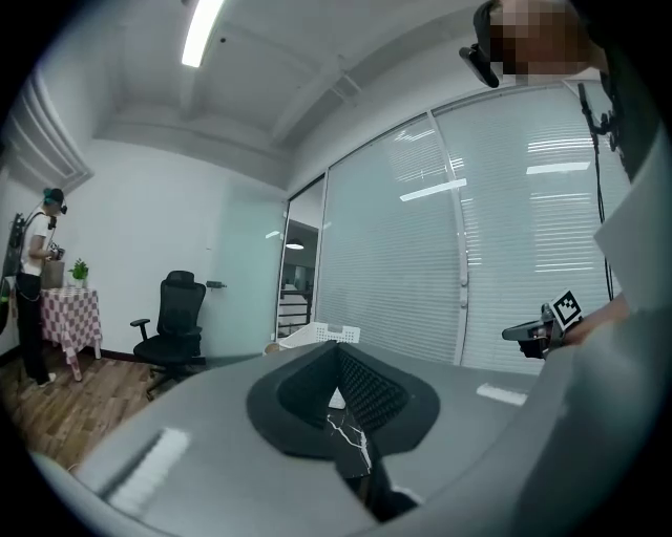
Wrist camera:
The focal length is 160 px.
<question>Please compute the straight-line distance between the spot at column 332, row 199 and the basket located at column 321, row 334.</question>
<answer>About 1.21 meters</answer>
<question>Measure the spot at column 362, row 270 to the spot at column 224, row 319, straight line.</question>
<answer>About 1.77 meters</answer>
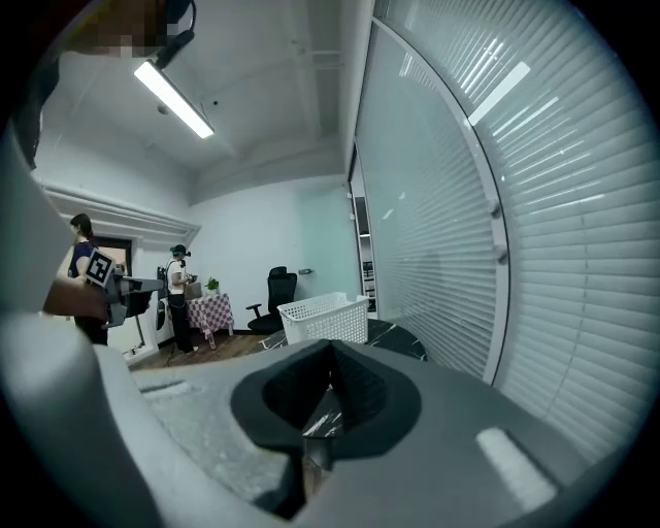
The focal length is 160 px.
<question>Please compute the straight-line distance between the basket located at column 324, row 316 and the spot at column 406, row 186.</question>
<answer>About 0.69 meters</answer>
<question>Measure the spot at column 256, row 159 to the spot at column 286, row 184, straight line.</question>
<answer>About 0.92 meters</answer>
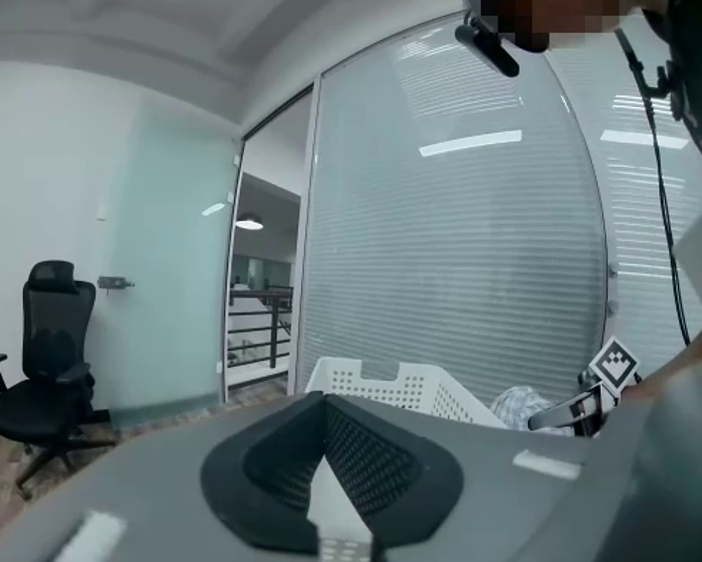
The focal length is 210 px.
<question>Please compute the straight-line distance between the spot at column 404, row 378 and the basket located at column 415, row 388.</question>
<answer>About 0.03 meters</answer>
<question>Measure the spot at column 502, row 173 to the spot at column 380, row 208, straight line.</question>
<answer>About 0.44 meters</answer>
